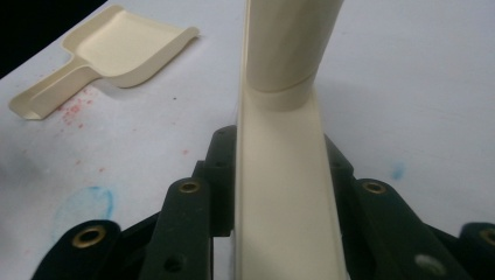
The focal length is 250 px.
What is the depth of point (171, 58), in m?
0.261
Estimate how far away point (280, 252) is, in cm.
6.5
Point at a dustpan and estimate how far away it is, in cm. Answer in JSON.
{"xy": [123, 49], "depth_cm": 30.3}
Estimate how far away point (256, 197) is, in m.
0.074
